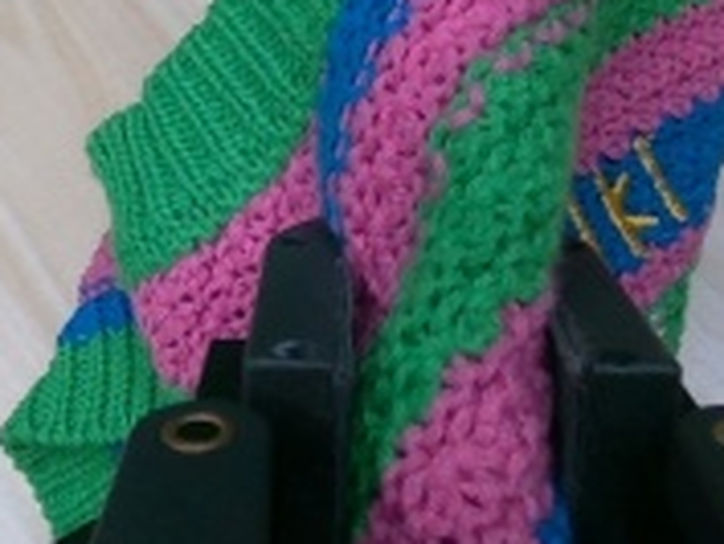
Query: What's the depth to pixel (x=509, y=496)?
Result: About 7.7 centimetres.
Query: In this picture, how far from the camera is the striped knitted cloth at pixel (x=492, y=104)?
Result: About 8.4 centimetres.
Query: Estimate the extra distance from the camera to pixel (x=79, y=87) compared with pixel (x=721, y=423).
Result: About 15.7 centimetres.
